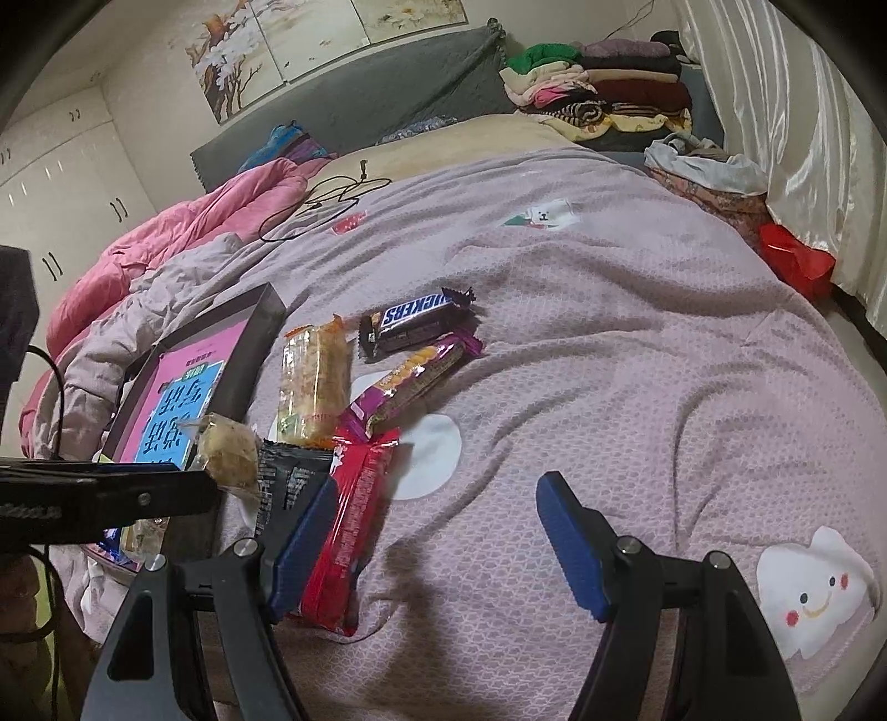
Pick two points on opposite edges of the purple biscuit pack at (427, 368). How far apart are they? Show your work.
Actual span ≈ 8.9 cm
Edges: (349, 428), (472, 334)
Span in the image = √((472 - 349)² + (428 - 334)²) = 155 px
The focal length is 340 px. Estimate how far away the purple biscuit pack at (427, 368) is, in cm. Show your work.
Distance from the camera = focal length · actual span / span in the image = 340 · 8.9 / 155 = 19.5 cm
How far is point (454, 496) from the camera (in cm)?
15.3
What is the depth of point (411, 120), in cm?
149.4
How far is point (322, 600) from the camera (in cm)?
12.1
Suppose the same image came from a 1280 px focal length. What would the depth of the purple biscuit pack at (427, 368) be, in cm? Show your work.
Distance from the camera = focal length · actual span / span in the image = 1280 · 8.9 / 155 = 73.5 cm
